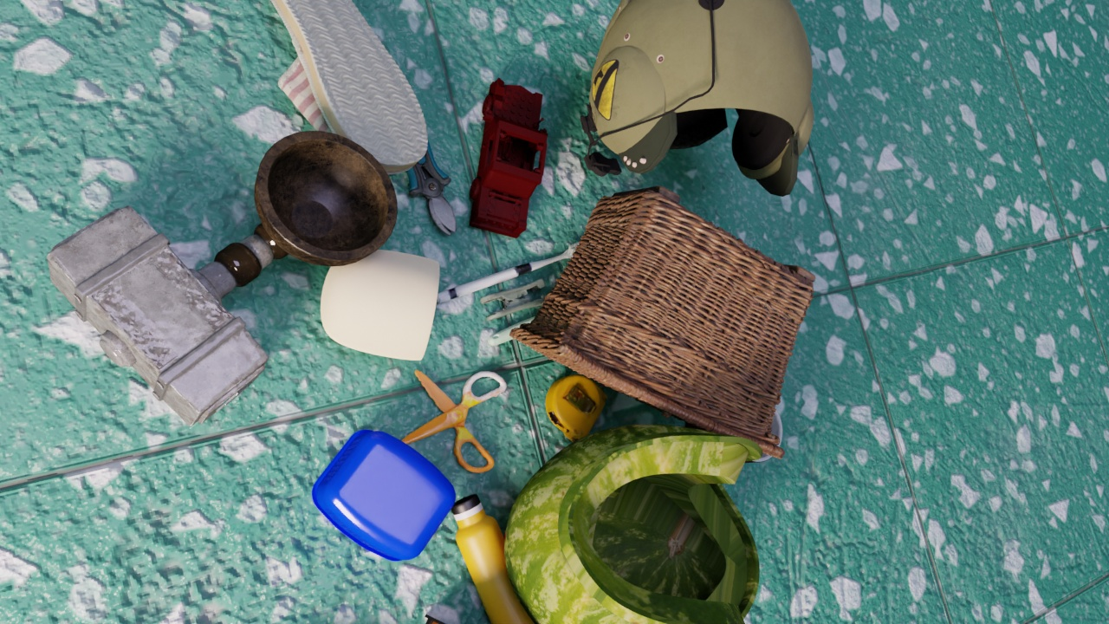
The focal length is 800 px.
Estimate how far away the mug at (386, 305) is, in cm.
75.2
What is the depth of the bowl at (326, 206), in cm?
69.9
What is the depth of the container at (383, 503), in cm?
73.1
